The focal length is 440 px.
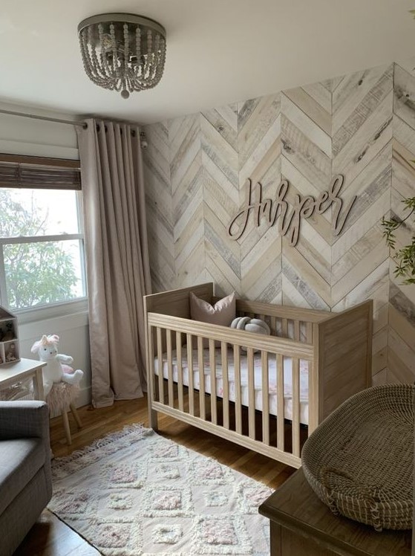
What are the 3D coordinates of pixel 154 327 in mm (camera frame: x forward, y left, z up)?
(3033, 364, -341)

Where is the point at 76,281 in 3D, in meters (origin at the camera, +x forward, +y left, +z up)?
(3.60, 1.07, -0.03)

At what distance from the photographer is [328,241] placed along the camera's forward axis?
281 centimetres

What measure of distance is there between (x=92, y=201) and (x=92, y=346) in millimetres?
1146

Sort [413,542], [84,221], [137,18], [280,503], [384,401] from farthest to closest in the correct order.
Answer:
[84,221], [137,18], [384,401], [280,503], [413,542]

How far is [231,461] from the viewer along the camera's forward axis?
2656mm

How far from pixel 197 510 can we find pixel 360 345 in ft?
4.13

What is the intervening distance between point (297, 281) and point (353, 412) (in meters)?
1.91

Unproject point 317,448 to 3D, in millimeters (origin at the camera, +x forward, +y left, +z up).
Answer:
(985, -247, -382)

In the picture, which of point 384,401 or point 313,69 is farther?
point 313,69

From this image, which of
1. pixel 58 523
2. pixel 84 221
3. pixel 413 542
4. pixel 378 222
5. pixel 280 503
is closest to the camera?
pixel 413 542

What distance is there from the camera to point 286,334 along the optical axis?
120 inches

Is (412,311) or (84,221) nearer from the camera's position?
(412,311)

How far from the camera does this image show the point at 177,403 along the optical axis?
3.43 m

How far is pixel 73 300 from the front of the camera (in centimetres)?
353

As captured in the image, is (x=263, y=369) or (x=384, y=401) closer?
(x=384, y=401)

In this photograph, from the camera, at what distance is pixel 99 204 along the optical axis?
3.41 metres

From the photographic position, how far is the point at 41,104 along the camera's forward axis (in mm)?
3055

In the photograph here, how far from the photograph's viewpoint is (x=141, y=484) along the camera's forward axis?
243 cm

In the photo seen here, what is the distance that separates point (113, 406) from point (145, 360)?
0.46 m

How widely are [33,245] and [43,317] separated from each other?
54 centimetres

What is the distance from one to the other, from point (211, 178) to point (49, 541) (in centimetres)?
254

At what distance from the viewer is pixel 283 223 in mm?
3006
